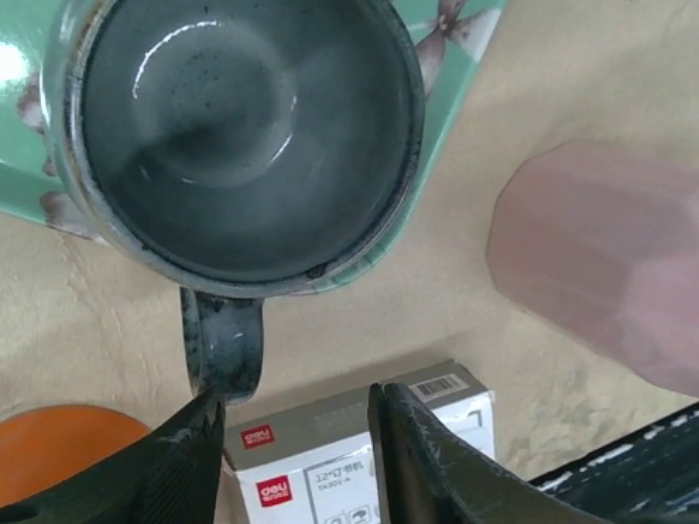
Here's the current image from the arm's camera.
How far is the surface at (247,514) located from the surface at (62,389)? 86 millimeters.
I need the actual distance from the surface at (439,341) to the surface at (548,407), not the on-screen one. 81 millimeters.
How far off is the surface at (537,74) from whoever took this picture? 255 millimeters.
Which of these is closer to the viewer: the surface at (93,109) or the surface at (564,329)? The surface at (93,109).
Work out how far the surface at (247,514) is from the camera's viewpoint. 233 millimeters.
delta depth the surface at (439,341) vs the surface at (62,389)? 51 millimeters.
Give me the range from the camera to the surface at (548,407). 312 millimeters.
